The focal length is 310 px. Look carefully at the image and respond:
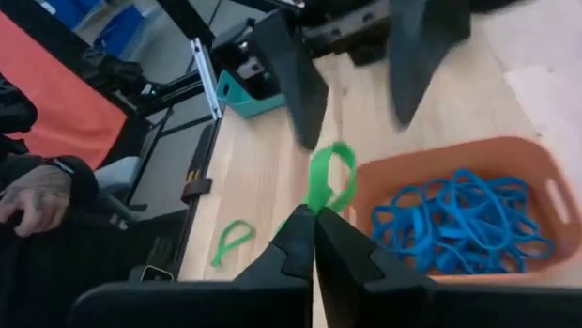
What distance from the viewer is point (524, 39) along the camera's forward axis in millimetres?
348

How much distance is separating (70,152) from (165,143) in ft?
2.020

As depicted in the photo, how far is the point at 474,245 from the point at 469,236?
1.3 cm

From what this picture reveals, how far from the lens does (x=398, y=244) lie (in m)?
0.263

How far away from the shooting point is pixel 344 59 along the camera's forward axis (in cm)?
48.9

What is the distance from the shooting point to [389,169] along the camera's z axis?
0.282 m

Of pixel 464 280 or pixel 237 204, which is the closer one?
pixel 464 280

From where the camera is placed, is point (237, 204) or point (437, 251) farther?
point (237, 204)

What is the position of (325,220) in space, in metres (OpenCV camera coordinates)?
(0.010, 0.017, 0.091)

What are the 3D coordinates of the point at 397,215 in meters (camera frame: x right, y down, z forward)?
(0.097, 0.047, 0.278)

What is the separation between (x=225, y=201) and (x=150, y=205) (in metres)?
1.727

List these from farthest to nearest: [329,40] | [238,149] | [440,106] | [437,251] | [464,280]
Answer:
[238,149], [440,106], [437,251], [464,280], [329,40]

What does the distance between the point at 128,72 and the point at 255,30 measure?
0.620 metres

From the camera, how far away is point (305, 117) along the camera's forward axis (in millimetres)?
153

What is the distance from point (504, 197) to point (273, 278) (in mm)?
251

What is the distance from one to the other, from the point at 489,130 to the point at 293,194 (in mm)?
222

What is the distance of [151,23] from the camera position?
393.3 cm

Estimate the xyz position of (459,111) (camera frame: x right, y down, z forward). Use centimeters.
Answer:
(18.5, -5.8, 33.5)

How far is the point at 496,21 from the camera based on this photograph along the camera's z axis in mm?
383

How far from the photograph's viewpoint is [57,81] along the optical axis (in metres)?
1.948

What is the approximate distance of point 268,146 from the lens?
45.8 centimetres

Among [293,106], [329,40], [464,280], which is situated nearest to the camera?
[293,106]

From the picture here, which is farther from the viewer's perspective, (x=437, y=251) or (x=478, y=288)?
(x=437, y=251)
